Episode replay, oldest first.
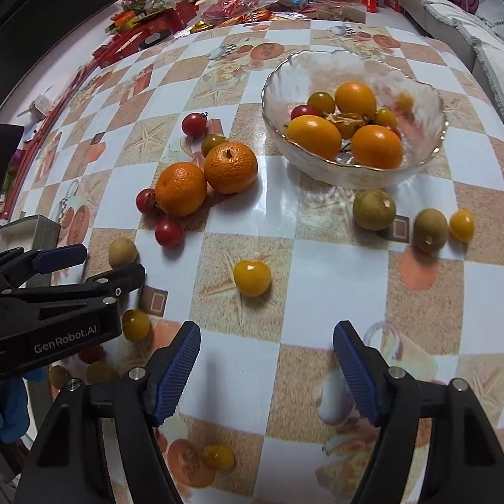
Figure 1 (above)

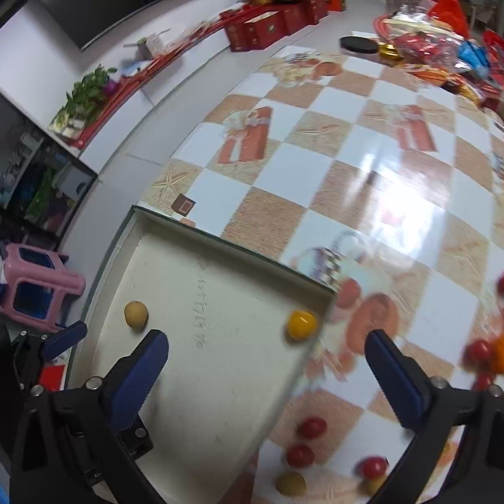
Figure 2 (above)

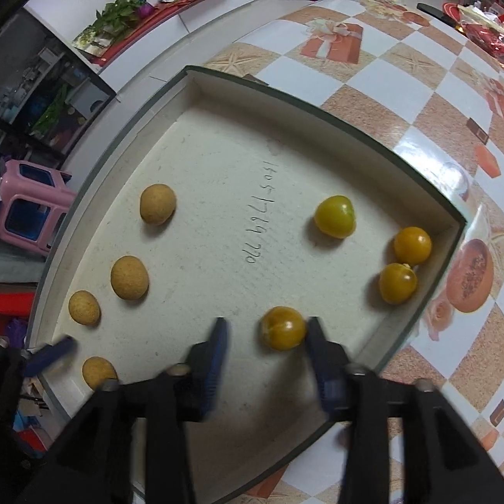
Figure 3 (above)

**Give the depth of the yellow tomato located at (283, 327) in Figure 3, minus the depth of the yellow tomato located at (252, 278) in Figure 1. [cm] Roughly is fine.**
-2 cm

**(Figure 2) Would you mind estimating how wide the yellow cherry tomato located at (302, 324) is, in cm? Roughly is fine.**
approx. 2 cm

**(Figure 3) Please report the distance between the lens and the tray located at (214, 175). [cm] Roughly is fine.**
approx. 14 cm

